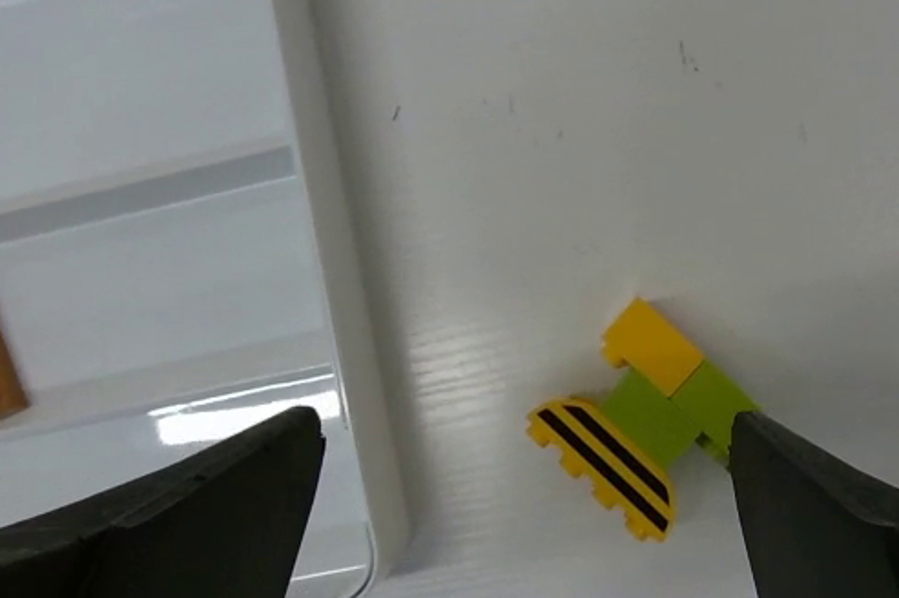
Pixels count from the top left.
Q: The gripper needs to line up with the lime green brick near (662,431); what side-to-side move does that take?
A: 4.4 cm to the right.
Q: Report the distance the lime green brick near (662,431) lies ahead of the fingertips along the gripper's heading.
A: 5.0 cm.
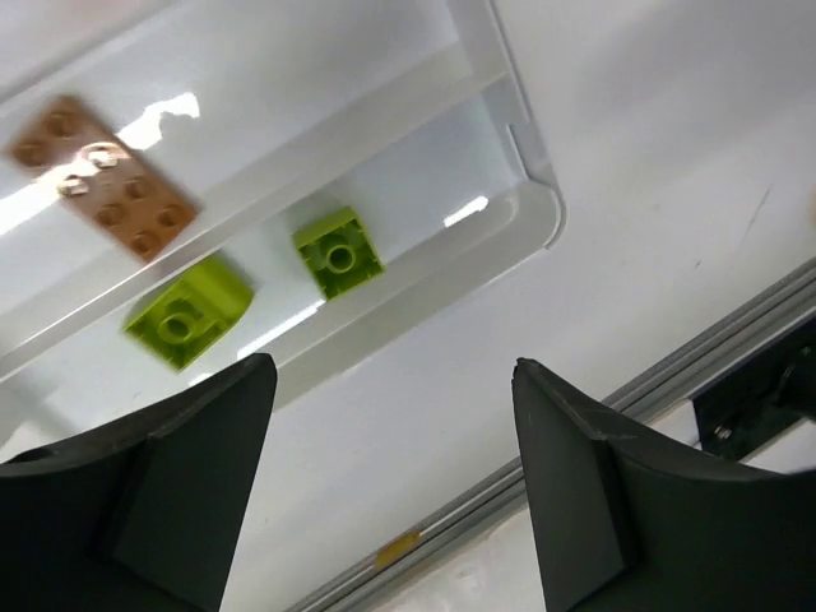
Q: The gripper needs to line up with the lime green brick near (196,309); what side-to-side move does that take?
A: 8.7 cm to the left.
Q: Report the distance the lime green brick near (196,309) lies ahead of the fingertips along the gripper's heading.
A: 5.7 cm.
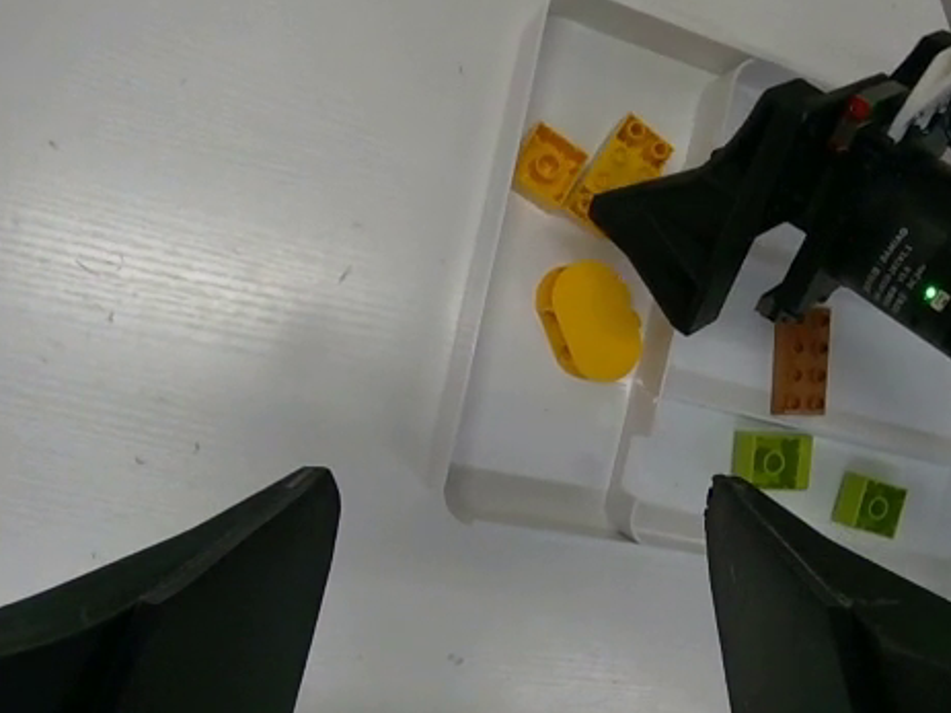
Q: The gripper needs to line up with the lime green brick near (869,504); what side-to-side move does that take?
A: 19.7 cm to the right.
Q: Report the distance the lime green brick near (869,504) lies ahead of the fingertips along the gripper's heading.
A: 17.3 cm.
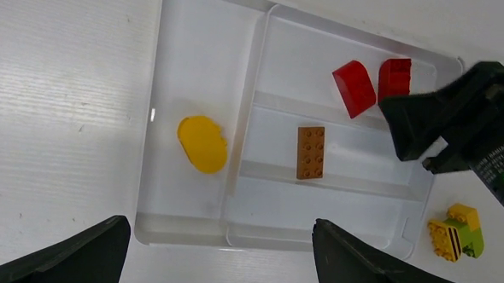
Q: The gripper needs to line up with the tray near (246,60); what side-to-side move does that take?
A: 2.1 cm to the right.
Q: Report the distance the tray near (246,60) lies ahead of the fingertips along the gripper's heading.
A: 26.2 cm.
